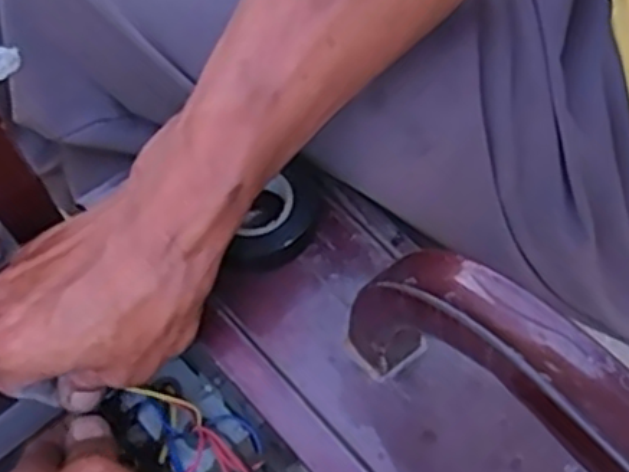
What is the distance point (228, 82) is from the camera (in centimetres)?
33.0

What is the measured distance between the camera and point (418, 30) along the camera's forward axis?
0.346 meters

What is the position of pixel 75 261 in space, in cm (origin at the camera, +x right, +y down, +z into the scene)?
(-10.0, 1.1, 35.0)

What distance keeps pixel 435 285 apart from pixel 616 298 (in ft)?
0.512

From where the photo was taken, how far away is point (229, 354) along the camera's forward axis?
1.222ft

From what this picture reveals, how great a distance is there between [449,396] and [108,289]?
0.512 ft

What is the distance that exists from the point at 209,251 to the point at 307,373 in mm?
75

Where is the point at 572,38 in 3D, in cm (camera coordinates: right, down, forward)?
(12.4, -9.4, 38.1)

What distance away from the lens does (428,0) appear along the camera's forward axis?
335 mm

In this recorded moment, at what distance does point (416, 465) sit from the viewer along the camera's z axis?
0.345m

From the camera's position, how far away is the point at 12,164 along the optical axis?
0.383 meters

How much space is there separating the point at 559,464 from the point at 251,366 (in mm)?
143

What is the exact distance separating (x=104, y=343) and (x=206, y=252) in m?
0.060

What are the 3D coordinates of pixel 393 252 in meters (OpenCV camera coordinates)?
(0.041, 0.009, 0.402)

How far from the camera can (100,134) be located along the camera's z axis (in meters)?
0.476

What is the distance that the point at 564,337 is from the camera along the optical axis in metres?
0.250

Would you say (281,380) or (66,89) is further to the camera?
(66,89)

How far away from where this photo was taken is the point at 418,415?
1.168 ft

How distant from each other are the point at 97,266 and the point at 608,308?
0.243m
